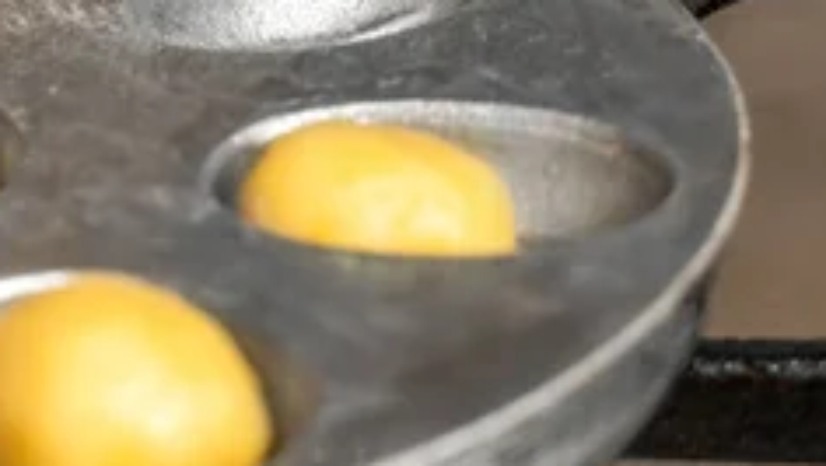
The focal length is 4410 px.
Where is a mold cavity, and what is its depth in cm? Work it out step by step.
Position in the image: (509, 141)
Edge pixels: (225, 141), (673, 180)
Size in the image = sqrt((673 - 225)**2 + (180 - 141)**2) = 450 px
Physical size ~ 4.3 cm
Depth = focal length * physical size / size in the image = 4410 * 4.3 / 450 = 42.1 cm
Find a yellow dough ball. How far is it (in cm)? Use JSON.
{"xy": [113, 397], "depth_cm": 37.5}
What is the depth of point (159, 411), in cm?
37.5
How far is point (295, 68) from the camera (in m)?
0.429
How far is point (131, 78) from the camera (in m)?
0.426
